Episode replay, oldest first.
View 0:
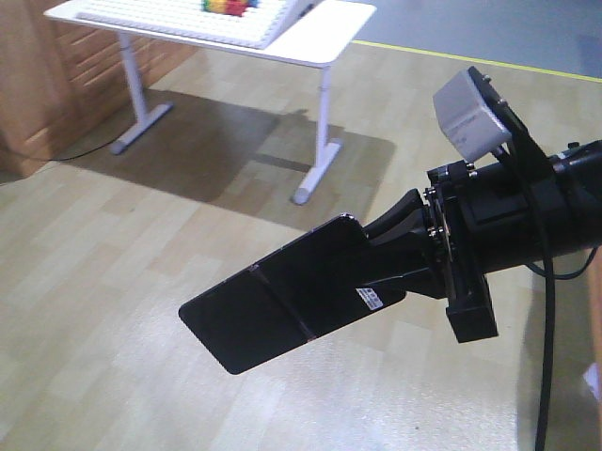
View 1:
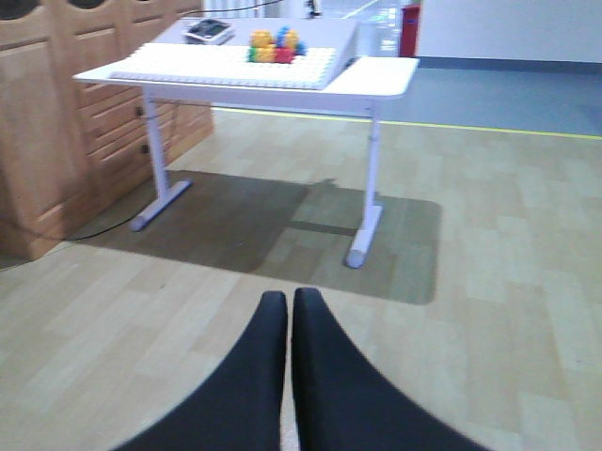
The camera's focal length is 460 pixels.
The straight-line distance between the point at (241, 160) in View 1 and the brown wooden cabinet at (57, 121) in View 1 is 1.02 m.
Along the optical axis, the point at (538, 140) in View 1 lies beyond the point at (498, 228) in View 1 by 0.90 m.
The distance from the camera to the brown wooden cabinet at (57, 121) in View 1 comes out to 1.79 m.
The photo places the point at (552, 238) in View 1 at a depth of 1.84 m.
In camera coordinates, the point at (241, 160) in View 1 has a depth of 2.61 m.
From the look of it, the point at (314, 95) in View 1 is 1.40 m from the camera.
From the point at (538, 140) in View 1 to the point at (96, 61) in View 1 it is 2.44 m.
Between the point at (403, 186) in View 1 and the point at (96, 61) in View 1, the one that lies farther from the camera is the point at (403, 186) in View 1.
